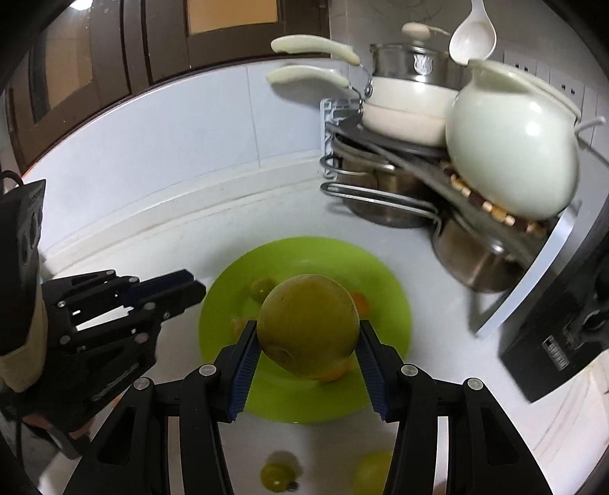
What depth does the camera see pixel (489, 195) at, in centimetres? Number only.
15.8
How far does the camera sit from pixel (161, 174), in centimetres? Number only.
34.7
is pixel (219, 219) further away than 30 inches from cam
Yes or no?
No
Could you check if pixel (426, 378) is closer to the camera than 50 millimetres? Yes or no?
No
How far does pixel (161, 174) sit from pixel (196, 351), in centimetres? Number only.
32.0
